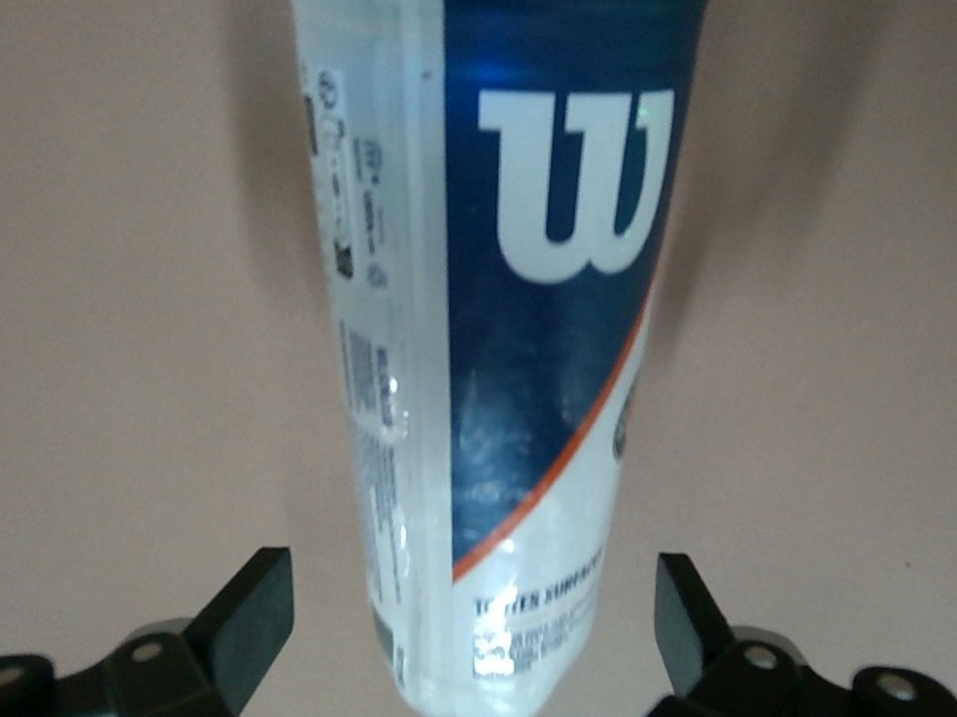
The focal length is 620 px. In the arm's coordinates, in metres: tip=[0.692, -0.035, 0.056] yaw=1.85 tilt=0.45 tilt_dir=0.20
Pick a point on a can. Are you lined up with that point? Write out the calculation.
Can: pixel (510, 330)
Spot straight below the gripper: (475, 587)
Error right in the picture ≈ 0.012 m
Error up in the picture ≈ 0.085 m
Picture right, in the arm's axes = (cos(yaw), sin(yaw)) = (cos(1.85), sin(1.85)) = (-0.276, 0.961)
Picture up, in the arm's axes = (-sin(yaw), cos(yaw)) = (-0.961, -0.276)
Move = error right × picture right + error up × picture up = 0.012 × (-0.276, 0.961) + 0.085 × (-0.961, -0.276) = (-0.085, -0.012) m
New position = tip + move = (0.692, -0.035) + (-0.085, -0.012) = (0.607, -0.047) m
Length of the move = √((-0.085)² + (-0.012)²) = 0.086 m
Lined up (within 0.02 m)? 0.086 ≥ 0.02, so no
